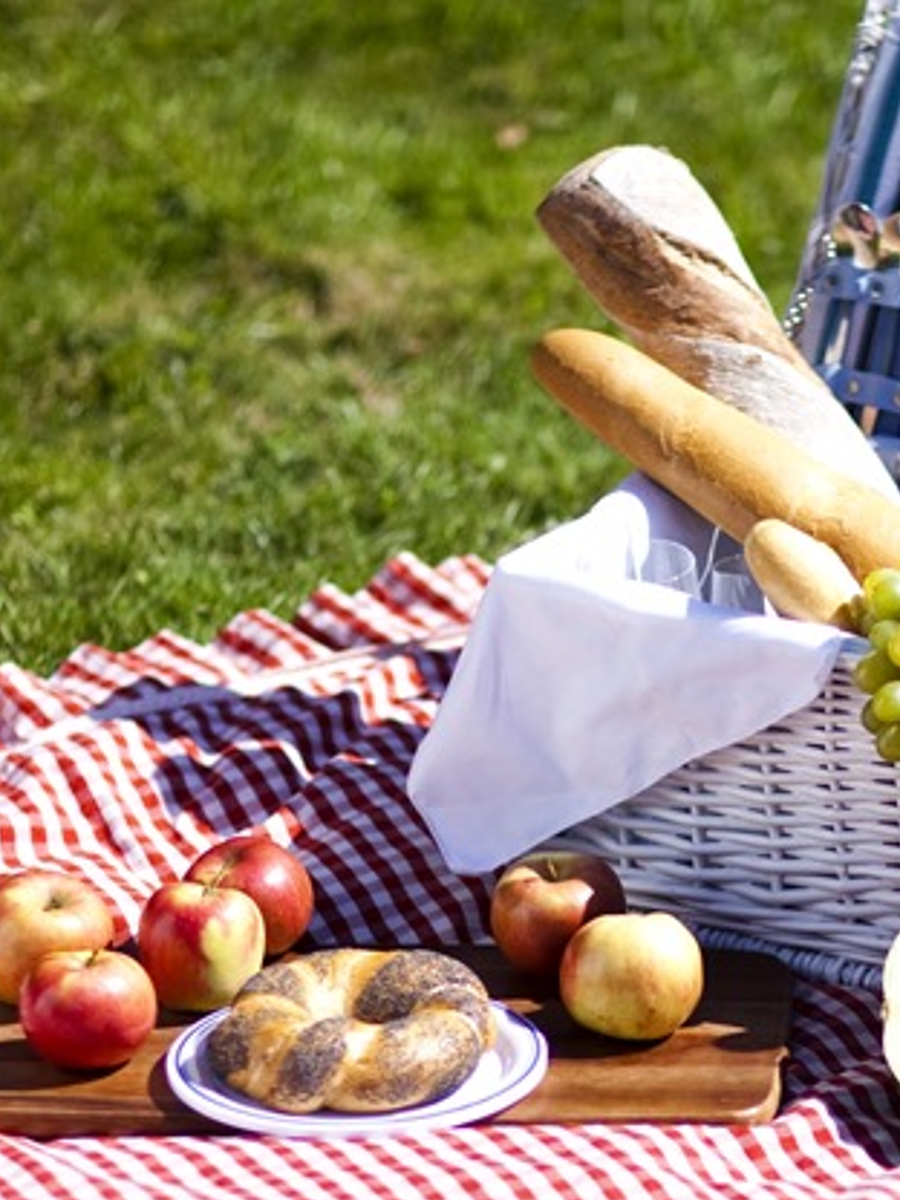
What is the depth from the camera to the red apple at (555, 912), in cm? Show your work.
Opposite edges: (488, 910), (626, 910)
Real size across the view ≈ 16.7 cm
Size in pixels = 626 - 488 = 138 px
Focal length ≈ 2800 px
Distance from the camera = focal length * real size / size in pixels = 2800 * 16.7 / 138 = 338.8 cm
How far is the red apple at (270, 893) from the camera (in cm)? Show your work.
Opposite edges: (208, 848), (302, 938)
Real size across the view ≈ 16.1 cm
Size in pixels = sqrt((302 - 208)^2 + (938 - 848)^2) = 130 px
Distance from the camera = focal length * real size / size in pixels = 2800 * 16.1 / 130 = 346.8 cm
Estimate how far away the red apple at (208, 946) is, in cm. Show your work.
Opposite edges: (200, 882), (200, 1013)
Real size across the view ≈ 15.5 cm
Size in pixels = 1013 - 882 = 131 px
Distance from the camera = focal length * real size / size in pixels = 2800 * 15.5 / 131 = 331.3 cm
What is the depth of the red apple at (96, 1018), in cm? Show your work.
Opposite edges: (17, 1010), (160, 1011)
Real size across the view ≈ 16.2 cm
Size in pixels = sqrt((160 - 17)^2 + (1011 - 1010)^2) = 143 px
Distance from the camera = focal length * real size / size in pixels = 2800 * 16.2 / 143 = 317.2 cm
